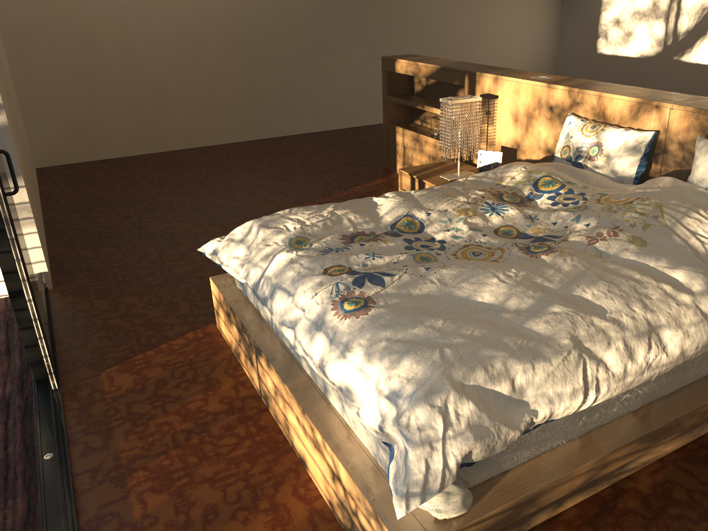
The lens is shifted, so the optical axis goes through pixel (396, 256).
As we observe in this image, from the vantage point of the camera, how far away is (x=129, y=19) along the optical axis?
5734mm

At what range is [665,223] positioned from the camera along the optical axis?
90.1 inches

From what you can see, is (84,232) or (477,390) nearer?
(477,390)

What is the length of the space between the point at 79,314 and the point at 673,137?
3.09 metres

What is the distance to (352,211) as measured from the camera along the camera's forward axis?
8.87ft

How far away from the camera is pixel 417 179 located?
412 cm

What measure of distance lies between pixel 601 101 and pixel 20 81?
503cm

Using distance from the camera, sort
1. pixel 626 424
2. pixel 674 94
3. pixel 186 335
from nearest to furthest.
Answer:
pixel 626 424
pixel 186 335
pixel 674 94

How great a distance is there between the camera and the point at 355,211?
2702 mm

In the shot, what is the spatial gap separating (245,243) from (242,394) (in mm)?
619

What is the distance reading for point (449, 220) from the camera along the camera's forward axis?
8.48 feet

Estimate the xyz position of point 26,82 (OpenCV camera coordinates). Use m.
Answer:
(-3.33, -1.56, 5.50)

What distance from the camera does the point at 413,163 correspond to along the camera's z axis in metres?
5.15

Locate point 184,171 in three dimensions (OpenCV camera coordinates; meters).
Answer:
(-1.94, -0.77, 5.57)

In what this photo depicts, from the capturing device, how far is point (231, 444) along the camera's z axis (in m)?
2.21

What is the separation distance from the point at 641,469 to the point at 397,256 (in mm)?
1108

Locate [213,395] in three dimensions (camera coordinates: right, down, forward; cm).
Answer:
(-74, 56, 248)

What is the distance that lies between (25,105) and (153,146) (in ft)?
3.75

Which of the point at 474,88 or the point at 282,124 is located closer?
the point at 474,88

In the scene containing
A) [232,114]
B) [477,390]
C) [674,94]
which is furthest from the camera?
[232,114]

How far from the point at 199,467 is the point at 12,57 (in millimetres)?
4922

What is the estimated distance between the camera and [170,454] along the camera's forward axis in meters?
2.16

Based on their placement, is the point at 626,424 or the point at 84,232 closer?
the point at 626,424
